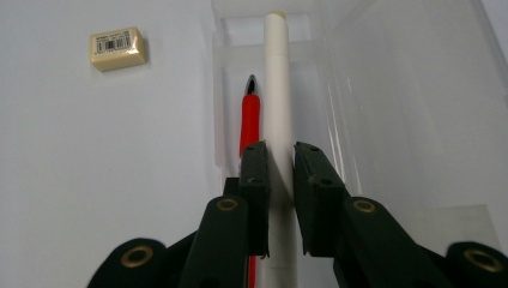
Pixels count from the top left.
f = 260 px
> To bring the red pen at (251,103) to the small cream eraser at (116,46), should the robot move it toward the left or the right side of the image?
left
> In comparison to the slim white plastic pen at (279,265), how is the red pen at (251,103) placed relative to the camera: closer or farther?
farther
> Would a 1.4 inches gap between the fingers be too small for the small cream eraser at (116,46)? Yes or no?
no
